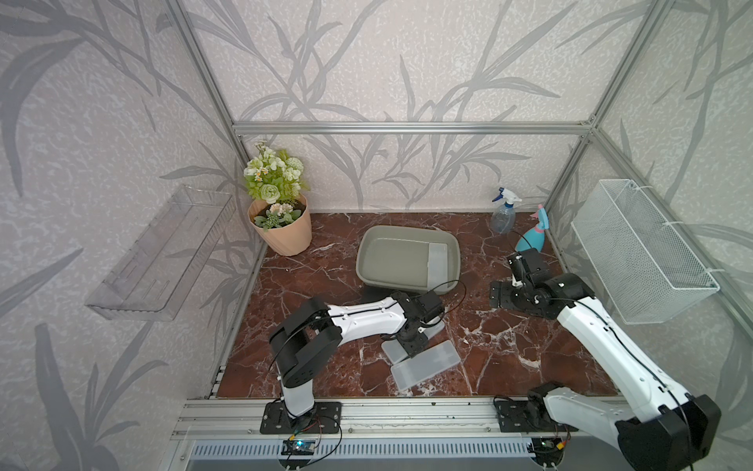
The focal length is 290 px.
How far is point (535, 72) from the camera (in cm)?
86.2
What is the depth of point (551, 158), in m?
1.085
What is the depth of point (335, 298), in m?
0.979
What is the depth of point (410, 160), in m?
1.092
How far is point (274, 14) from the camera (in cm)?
74.3
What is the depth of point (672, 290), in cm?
58.3
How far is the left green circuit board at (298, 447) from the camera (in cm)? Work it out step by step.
True span ≈ 7.9 cm
Edge pixels: (282, 447), (315, 447)
Apparent span = 315 − 282 = 33 px
Depth = focal length × true span / apparent span = 290 × 7.9 / 33 = 69.4 cm
